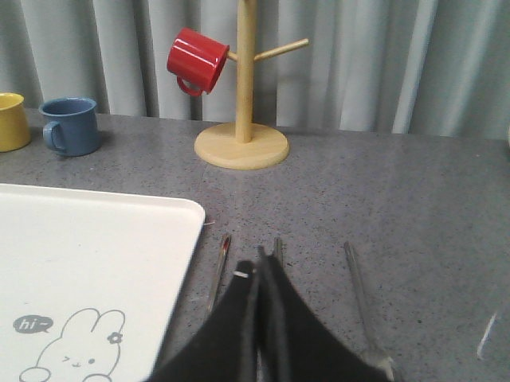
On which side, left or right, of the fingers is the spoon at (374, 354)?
For alignment with the spoon at (374, 354), the direction of travel is right.
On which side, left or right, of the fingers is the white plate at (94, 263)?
For alignment with the white plate, the direction of travel is left.
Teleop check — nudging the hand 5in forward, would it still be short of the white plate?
yes
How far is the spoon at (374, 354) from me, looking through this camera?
The range from the camera to the spoon at (374, 354) is 12.3in.
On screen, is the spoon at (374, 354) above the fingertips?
No.
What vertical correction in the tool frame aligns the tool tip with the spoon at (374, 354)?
From the hand camera's perspective, the spoon at (374, 354) is offset from the gripper centerline by 6.5in down.
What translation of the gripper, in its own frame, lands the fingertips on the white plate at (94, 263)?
Using the gripper's own axes, the move from the fingertips to the white plate at (94, 263) is 6.3in left, 5.5in down and 9.2in forward.
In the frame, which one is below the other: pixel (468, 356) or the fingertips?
In the frame, pixel (468, 356) is below the fingertips.
